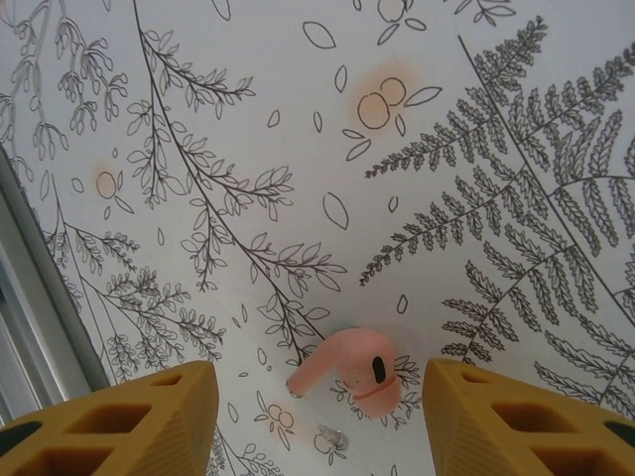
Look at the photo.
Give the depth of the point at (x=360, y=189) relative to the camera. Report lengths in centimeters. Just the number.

10.1

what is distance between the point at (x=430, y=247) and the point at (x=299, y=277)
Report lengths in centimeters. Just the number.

3.7

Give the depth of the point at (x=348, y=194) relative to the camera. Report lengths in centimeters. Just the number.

10.2

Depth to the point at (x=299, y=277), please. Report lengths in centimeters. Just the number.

11.1

